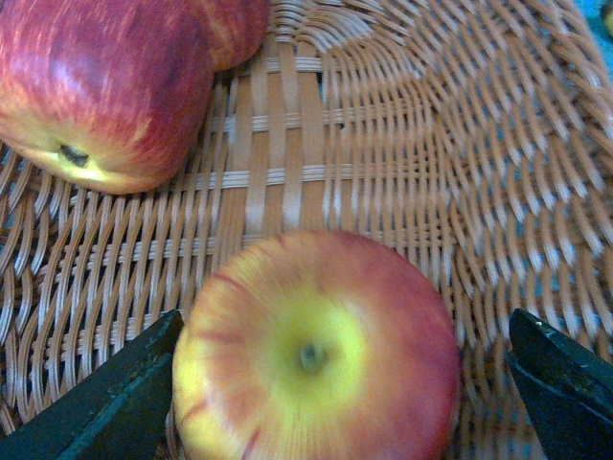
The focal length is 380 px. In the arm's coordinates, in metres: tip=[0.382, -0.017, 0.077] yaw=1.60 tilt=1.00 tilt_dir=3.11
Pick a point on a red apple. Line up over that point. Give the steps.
Red apple: at (316, 356)
Spot straight below the gripper: (339, 316)
Error right in the image ≈ -0.009 m
Error up in the image ≈ -0.014 m
Image right, in the arm's axes = (cos(yaw), sin(yaw)) = (cos(1.60), sin(1.60)) = (-0.029, 1.000)
Image up, in the arm's axes = (-sin(yaw), cos(yaw)) = (-1.000, -0.029)
Move = error right * image right + error up * image up = -0.009 * (-0.029, 1.000) + (-0.014) * (-1.000, -0.029) = (0.014, -0.009) m
Goal = tip + move = (0.382, -0.017) + (0.014, -0.009) = (0.396, -0.026) m
Length of the move = sqrt(0.014^2 + (-0.009)^2) = 0.017 m
Lined up before the move (within 0.02 m)? 0.017 < 0.02, so yes
